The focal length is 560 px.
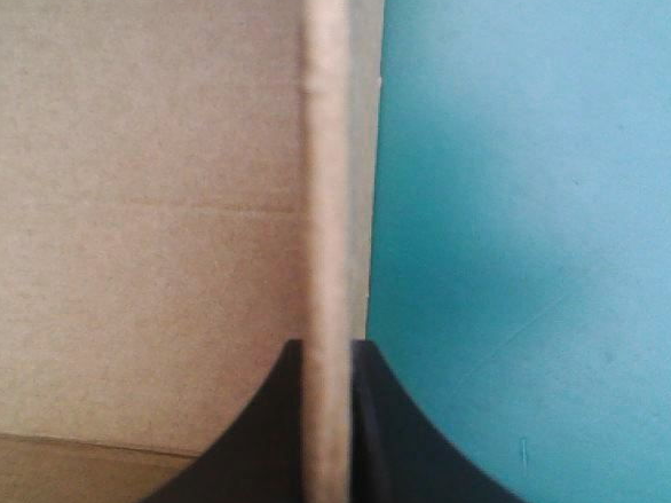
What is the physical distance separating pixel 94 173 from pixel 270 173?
55 mm

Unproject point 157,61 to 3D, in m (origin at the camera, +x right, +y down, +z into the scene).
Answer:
(-0.051, -0.055, 0.161)

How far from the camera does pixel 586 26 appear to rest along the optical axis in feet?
0.469

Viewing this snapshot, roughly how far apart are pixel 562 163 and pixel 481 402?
0.072 m

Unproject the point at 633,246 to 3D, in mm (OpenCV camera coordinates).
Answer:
(79, -1, 152)

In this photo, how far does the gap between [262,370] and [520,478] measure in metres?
0.082

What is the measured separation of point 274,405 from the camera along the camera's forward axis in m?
0.091

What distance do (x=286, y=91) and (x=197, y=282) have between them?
6.3 centimetres

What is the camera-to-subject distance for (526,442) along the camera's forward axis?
0.552ft

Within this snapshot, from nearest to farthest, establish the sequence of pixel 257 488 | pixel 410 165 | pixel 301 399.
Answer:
pixel 257 488
pixel 301 399
pixel 410 165

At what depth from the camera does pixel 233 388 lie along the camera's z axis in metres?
0.177

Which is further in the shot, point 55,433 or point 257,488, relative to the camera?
point 55,433

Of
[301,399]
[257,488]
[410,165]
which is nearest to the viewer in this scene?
[257,488]

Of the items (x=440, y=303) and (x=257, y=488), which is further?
(x=440, y=303)

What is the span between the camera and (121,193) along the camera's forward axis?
0.170m

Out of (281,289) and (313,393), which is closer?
(313,393)

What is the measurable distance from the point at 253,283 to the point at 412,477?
105 millimetres

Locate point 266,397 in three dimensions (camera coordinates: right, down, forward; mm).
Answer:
(-11, 24, 94)

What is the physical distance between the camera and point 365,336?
0.557 feet

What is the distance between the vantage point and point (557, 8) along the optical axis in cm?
14.3

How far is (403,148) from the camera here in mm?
157

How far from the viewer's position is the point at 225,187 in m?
0.166
